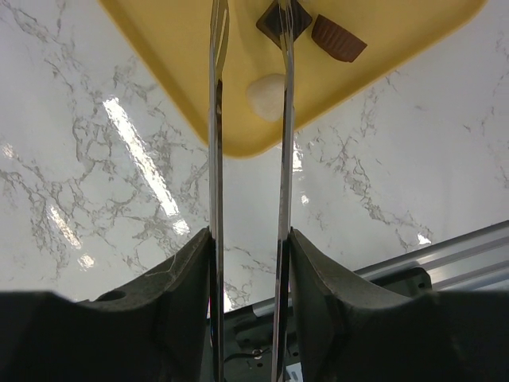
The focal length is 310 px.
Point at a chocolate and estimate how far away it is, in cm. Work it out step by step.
Location: (345, 47)
Endpoints: (313, 27), (358, 55)
Apparent span = √((358 − 313)² + (55 − 27)²) = 53 px
True span ≈ 3.3 cm
Depth = focal length × true span ÷ apparent span = 310 × 3.3 ÷ 53 = 19.3 cm
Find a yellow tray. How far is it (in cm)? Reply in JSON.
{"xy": [167, 31], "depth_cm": 20.2}
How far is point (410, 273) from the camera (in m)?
0.296
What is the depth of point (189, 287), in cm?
9.1
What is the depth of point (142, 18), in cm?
19.7
